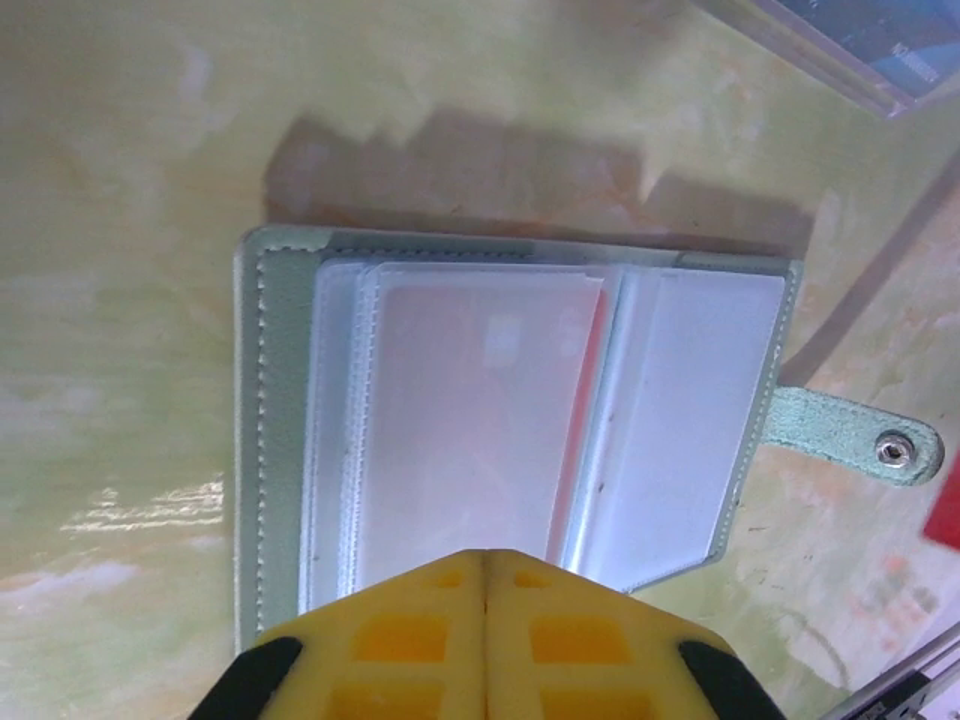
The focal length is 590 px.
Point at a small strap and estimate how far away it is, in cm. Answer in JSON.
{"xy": [891, 449], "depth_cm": 17.8}
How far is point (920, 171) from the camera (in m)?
0.20
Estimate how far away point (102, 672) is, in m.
0.10
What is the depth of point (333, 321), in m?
0.10
